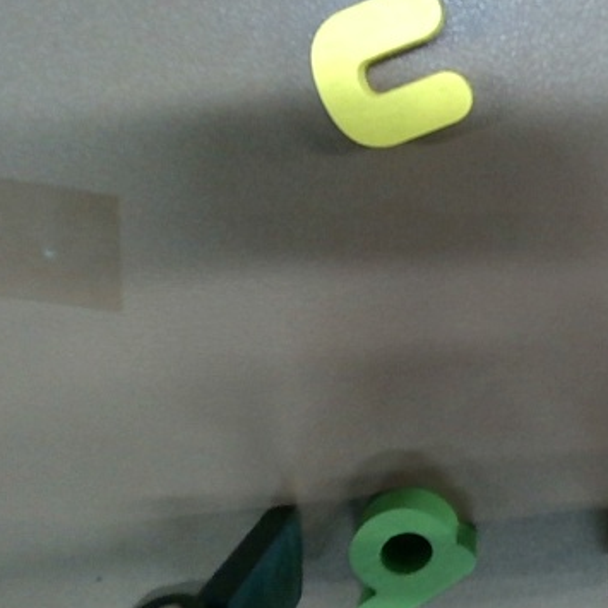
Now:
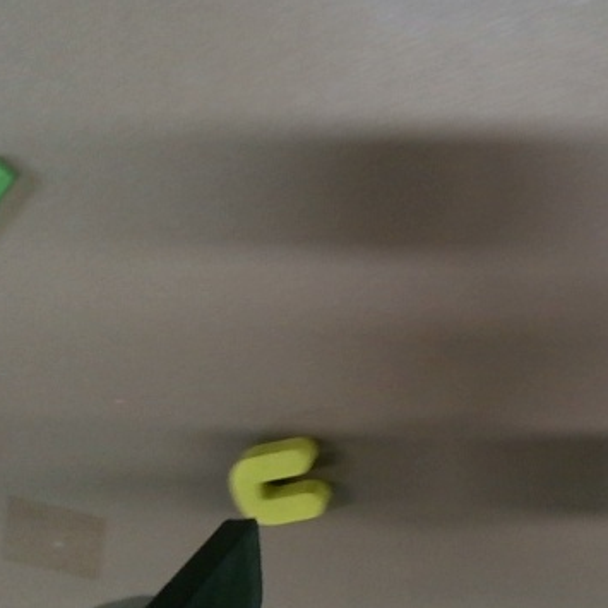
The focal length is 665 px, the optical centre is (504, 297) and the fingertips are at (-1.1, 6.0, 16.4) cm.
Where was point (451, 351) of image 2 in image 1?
out of view
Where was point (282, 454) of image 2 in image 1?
out of view
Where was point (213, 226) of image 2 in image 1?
out of view
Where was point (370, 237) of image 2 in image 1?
out of view
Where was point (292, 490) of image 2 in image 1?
[416, 79]
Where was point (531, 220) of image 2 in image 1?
out of view
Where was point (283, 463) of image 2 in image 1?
[400, 12]
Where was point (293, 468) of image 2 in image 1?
[416, 24]
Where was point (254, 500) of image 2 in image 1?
[356, 96]
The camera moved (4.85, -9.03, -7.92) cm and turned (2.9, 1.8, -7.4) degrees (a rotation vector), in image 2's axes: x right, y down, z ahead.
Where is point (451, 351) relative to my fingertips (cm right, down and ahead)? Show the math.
Match in image 1: out of view, so can't triangulate
Estimated depth ~ 18.9 cm
Right of the camera = (x - centre x) * depth / focal length = (451 - 504) * 18.9 / 665 = -1.5 cm
Down from the camera = (y - centre y) * depth / focal length = (351 - 297) * 18.9 / 665 = 1.5 cm
Offset = (right, down, depth) - fingertips = (-1.5, 1.5, 18.9) - (-1.1, 6.0, 16.4) = (-0.4, -4.5, 2.5) cm
Is that point where the fingertips would close? no
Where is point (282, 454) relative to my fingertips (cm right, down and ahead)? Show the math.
Match in image 1: out of view, so can't triangulate
Estimated depth ~ 18.8 cm
Right of the camera = (x - centre x) * depth / focal length = (282 - 504) * 18.8 / 665 = -6.3 cm
Down from the camera = (y - centre y) * depth / focal length = (454 - 297) * 18.8 / 665 = 4.4 cm
Offset = (right, down, depth) - fingertips = (-6.3, 4.4, 18.8) - (-1.1, 6.0, 16.4) = (-5.2, -1.6, 2.4) cm
Is that point where the fingertips would close? no
